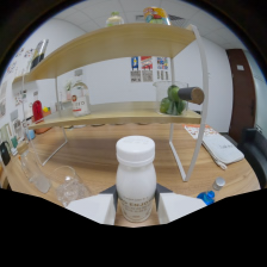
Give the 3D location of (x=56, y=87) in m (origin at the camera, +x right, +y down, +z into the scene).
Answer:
(-0.339, -0.206, 0.327)

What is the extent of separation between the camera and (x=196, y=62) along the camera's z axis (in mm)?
1437

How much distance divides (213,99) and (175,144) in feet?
7.430

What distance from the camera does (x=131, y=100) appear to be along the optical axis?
1.925 metres

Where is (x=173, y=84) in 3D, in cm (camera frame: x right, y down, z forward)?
(6.1, -7.8, 13.9)

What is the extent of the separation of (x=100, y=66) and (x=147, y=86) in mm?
1021

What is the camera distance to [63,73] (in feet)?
0.974

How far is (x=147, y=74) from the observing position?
1688 millimetres

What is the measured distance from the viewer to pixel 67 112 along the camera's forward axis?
10.74 inches

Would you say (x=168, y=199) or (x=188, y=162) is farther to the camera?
(x=188, y=162)

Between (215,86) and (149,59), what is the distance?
156.3cm

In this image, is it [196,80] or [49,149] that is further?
[196,80]

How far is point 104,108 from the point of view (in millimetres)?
261

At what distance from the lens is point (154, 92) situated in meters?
1.819

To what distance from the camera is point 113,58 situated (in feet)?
0.886

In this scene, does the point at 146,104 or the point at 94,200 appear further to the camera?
the point at 146,104

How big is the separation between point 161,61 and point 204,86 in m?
1.969
